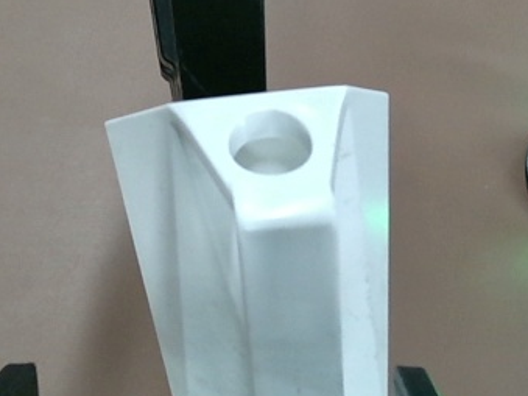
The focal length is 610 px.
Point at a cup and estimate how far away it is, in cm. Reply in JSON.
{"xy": [262, 278], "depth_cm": 15.9}
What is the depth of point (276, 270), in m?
0.16
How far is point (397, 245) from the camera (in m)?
0.64
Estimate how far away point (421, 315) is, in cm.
60.7
